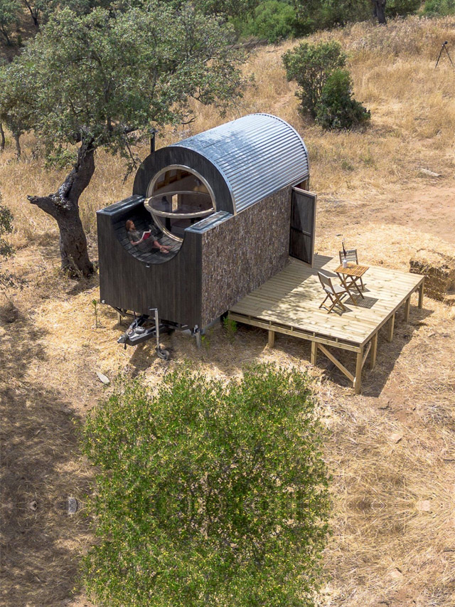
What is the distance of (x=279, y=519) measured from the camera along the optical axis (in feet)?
25.9

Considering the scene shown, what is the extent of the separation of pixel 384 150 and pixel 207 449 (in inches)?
834

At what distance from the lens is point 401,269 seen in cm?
1816

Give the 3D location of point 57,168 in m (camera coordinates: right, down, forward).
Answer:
(-5.66, -4.49, 22.88)

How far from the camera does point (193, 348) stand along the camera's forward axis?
1477 centimetres

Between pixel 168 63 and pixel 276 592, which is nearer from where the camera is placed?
pixel 276 592

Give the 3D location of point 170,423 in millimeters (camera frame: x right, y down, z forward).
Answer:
(-692, 1444, 8320)

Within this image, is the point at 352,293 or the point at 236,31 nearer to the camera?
the point at 352,293

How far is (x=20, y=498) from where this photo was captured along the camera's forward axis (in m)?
11.5

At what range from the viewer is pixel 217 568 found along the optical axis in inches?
292

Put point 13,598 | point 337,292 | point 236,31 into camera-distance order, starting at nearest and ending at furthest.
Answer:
point 13,598, point 337,292, point 236,31

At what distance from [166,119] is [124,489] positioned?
981 cm

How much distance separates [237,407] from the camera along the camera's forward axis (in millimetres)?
8430

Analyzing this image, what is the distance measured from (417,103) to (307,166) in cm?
1525

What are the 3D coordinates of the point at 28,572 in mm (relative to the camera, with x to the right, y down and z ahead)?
(-2965, 3995, 10234)

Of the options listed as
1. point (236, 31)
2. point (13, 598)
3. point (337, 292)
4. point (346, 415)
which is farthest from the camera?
point (236, 31)

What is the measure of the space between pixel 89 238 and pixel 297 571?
14680 mm

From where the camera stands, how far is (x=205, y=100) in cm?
1683

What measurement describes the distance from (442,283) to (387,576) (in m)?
8.94

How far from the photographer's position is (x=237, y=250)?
48.9 feet

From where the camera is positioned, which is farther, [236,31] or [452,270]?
[236,31]

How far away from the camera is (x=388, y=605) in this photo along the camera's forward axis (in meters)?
9.60

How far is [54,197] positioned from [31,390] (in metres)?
5.31
